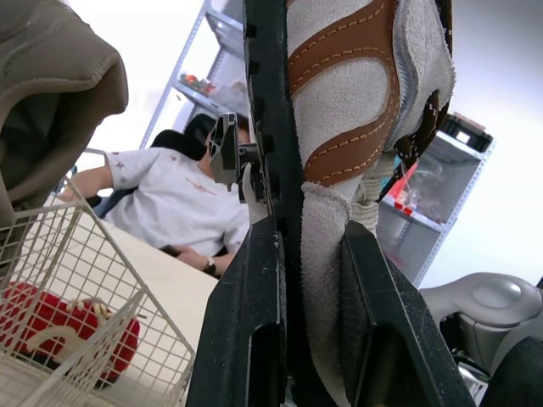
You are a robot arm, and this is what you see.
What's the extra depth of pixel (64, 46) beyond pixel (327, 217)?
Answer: Approximately 8 cm.
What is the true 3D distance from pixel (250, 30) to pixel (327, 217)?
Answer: Approximately 6 cm.
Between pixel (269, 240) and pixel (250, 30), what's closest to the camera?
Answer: Pixel (269, 240).
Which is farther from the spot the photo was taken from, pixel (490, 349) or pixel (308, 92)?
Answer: Pixel (490, 349).
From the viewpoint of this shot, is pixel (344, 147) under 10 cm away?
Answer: Yes.
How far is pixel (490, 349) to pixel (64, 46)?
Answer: Approximately 37 cm.
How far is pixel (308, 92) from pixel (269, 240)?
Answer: Approximately 4 cm.
